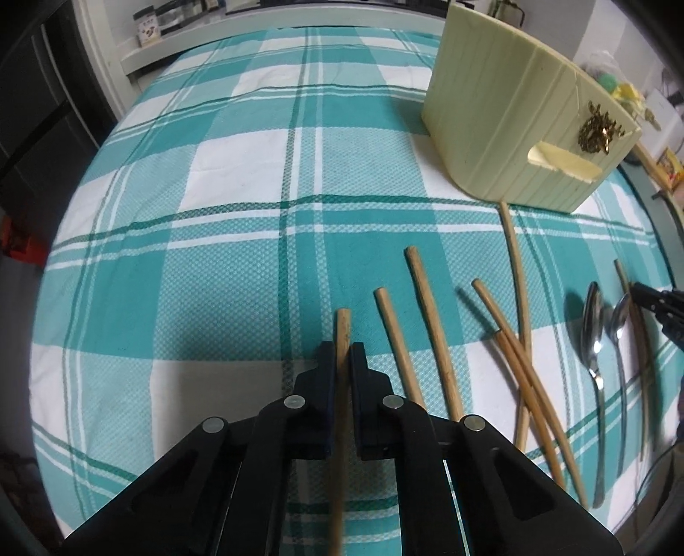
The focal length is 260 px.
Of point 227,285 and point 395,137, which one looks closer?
point 227,285

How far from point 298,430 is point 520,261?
0.541 feet

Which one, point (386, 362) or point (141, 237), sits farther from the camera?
point (141, 237)

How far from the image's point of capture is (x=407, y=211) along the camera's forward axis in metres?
0.160

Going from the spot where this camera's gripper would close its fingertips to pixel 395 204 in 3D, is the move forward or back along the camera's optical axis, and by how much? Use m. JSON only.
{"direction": "forward", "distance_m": 0.031}

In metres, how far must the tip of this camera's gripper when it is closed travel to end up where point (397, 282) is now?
0.048

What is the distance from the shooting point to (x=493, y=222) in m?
0.161

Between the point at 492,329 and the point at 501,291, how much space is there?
26 mm

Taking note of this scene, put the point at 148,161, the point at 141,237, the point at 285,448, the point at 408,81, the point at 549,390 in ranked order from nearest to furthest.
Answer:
the point at 285,448
the point at 549,390
the point at 141,237
the point at 148,161
the point at 408,81

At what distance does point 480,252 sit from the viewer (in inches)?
5.95

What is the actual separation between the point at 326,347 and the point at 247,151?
15.8 centimetres

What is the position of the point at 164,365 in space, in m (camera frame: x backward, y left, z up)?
(-0.116, 0.096, -0.045)

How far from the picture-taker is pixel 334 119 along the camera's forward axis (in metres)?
0.196

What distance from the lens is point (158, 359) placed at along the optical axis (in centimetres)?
11.7

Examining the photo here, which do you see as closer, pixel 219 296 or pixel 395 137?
pixel 219 296

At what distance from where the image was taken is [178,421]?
105mm

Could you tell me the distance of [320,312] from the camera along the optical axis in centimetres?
13.3

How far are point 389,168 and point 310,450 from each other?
0.578 ft

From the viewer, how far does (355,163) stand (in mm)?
175

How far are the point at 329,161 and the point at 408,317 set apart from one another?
0.121 metres

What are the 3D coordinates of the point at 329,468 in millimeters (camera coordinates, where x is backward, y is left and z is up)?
(-102, 5, -87)

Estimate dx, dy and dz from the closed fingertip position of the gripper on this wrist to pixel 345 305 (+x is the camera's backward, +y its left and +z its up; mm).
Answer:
(-4, -3, 24)

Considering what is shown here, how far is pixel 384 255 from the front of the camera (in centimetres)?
14.7

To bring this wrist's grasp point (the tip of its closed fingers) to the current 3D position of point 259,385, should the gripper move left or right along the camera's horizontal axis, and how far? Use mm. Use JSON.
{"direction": "left", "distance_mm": 39}

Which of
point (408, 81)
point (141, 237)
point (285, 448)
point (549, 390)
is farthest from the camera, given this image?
point (408, 81)

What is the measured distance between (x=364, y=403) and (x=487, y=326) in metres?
0.093

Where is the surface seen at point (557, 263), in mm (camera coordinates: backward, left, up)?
(-153, -168, 15)
